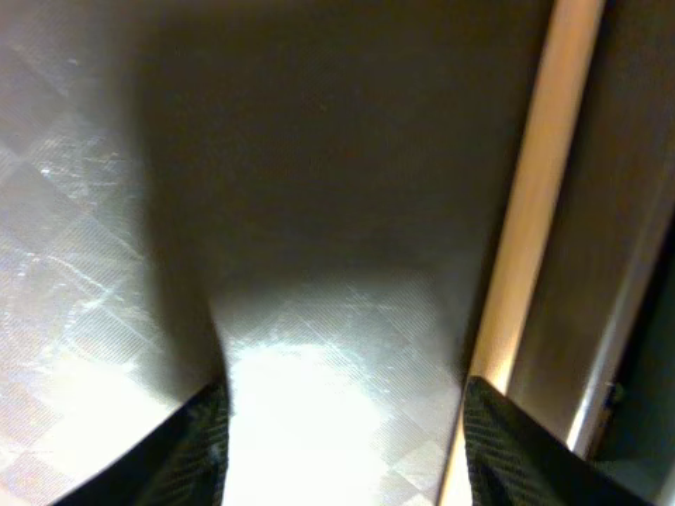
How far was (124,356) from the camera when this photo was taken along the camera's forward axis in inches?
3.51

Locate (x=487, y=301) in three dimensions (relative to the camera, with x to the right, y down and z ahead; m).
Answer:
(0.030, 0.010, 0.092)

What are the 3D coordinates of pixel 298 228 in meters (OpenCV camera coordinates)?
(-0.007, -0.004, 0.083)

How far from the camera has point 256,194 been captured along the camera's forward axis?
80 mm

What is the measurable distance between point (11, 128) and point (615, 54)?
98 mm

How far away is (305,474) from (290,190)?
67 millimetres

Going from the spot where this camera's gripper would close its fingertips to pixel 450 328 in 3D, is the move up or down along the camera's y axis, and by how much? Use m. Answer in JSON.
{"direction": "up", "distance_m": 0.019}

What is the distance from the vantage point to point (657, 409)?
3.13 inches

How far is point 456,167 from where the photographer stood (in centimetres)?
8.2

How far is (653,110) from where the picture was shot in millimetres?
71

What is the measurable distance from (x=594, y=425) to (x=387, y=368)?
1.64 inches

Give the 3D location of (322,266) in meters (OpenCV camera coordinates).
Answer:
(-0.003, 0.002, 0.086)

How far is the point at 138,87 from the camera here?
71mm

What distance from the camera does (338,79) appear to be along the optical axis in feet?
0.243

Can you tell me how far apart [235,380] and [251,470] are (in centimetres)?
2.5

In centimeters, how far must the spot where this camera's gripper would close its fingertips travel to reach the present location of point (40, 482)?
6.7

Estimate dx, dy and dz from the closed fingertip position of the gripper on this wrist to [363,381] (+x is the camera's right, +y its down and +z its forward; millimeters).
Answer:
(5, -7, 1)

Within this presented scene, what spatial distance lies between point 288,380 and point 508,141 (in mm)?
63

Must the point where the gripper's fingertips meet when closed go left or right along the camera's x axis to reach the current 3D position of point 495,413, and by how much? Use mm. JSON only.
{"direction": "right", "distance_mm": 26}

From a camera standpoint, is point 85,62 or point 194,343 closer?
point 85,62

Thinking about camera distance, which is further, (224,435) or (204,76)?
(224,435)

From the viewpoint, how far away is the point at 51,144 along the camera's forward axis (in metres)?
0.073

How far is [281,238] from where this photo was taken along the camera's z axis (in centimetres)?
8.3
